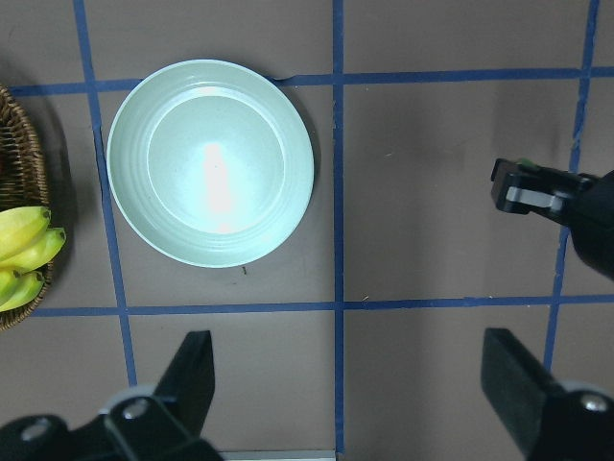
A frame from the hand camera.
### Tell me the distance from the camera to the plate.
~44.2cm

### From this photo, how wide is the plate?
~19.5cm

